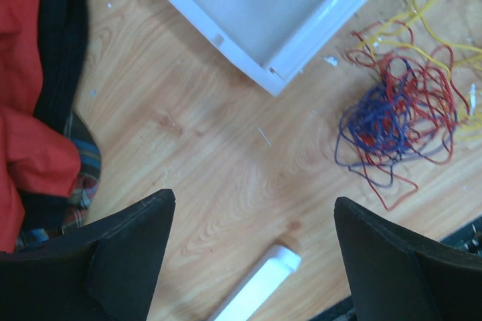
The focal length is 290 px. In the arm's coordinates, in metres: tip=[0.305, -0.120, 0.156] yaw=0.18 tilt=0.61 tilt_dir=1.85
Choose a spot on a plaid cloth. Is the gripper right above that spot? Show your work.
Plaid cloth: pixel (31, 237)
Spot straight below the gripper: (265, 143)
Gap right in the image ≈ -0.224 m
Gap up in the image ≈ -0.091 m
Image right, in the arm's axes = (cos(yaw), sin(yaw)) = (cos(0.18), sin(0.18)) = (0.984, 0.179)
Image up, in the arm's axes = (-sin(yaw), cos(yaw)) = (-0.179, 0.984)
Move = gap right × image right + gap up × image up = -0.224 × (0.984, 0.179) + (-0.091) × (-0.179, 0.984) = (-0.204, -0.130) m
Target = tip + move = (0.305, -0.120) + (-0.204, -0.130) = (0.101, -0.250) m
Distance to move = √((-0.204)² + (-0.130)²) = 0.242 m
Lined up (within 0.02 m)? 0.242 ≥ 0.02, so no
